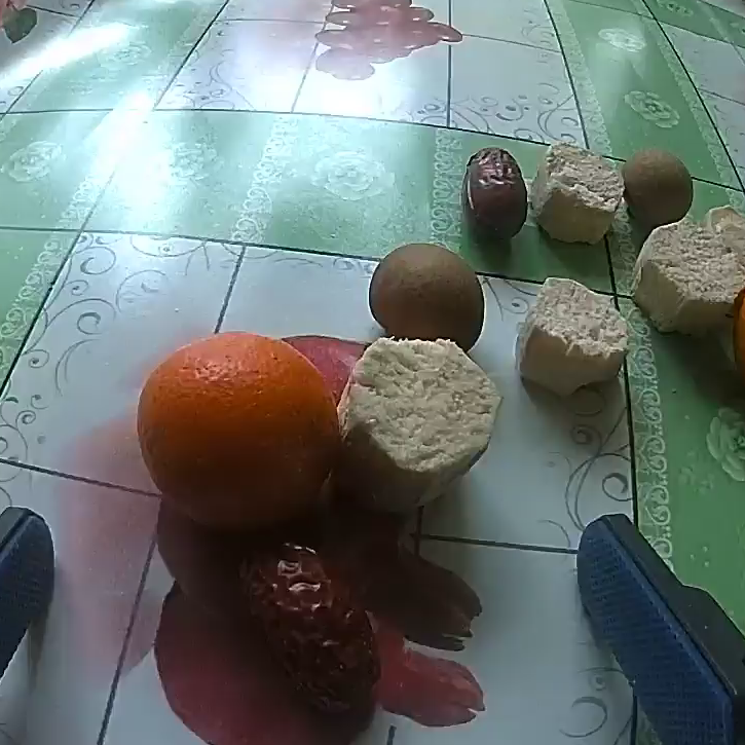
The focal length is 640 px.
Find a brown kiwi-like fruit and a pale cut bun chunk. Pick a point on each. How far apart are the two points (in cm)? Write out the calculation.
Brown kiwi-like fruit: at (426, 297), depth ≈ 12.8 cm
Pale cut bun chunk: at (416, 422), depth ≈ 10.1 cm
Offset across the image ≈ 2.3 cm
Depth offset = 12.8 - 10.1 = 2.7 cm
Straight-line distance = sqrt(offset across the image^2 + depth offset^2) = sqrt(2.3^2 + 2.7^2) = 3.5 cm
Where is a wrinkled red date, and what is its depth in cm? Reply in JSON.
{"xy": [313, 631], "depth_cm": 9.1}
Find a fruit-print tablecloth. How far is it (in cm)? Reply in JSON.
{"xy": [159, 112], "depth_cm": 19.4}
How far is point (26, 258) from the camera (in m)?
0.158
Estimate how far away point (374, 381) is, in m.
0.105
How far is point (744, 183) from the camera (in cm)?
18.1
